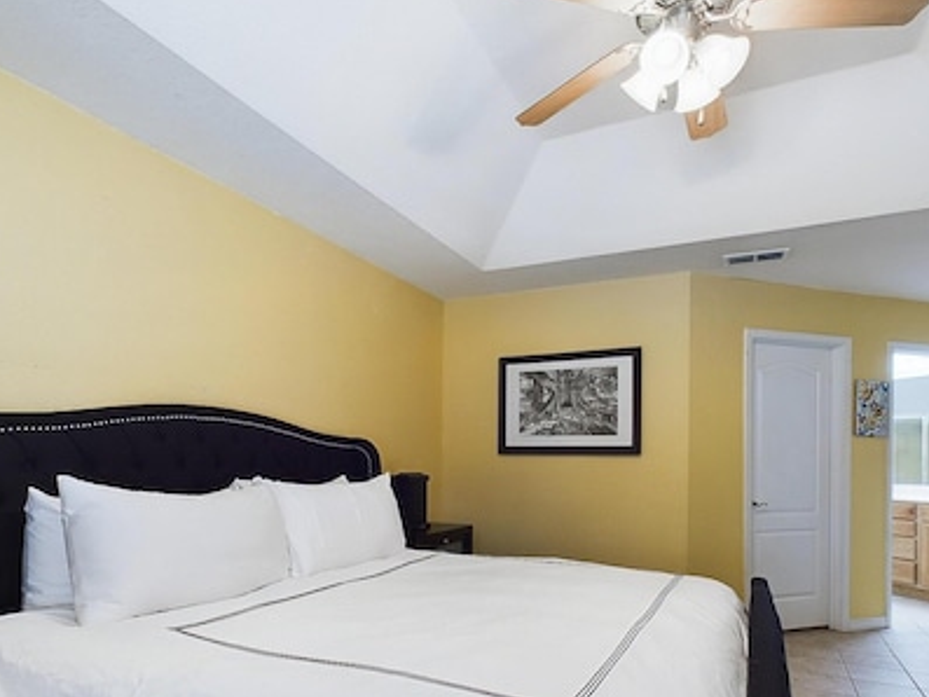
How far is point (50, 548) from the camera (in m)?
1.903
